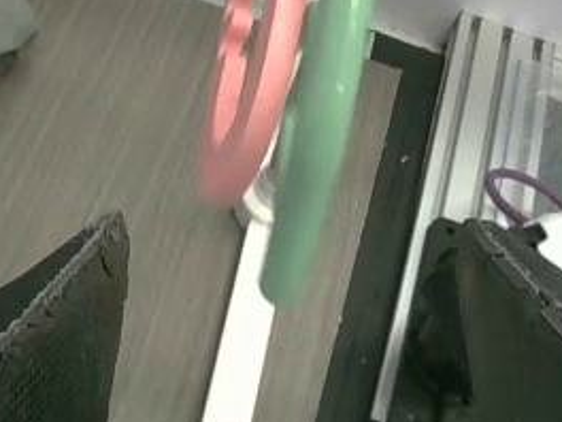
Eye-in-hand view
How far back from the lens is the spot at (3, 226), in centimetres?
About 56.4 cm from the camera.
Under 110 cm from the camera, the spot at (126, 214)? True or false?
True.
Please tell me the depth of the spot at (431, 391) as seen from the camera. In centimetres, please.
Looks like 55.5 cm.
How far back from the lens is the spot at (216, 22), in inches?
Maybe 26.5 in.
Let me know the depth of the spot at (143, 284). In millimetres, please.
I'd say 564 mm.
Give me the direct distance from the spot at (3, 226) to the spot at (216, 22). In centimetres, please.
roughly 23.6 cm
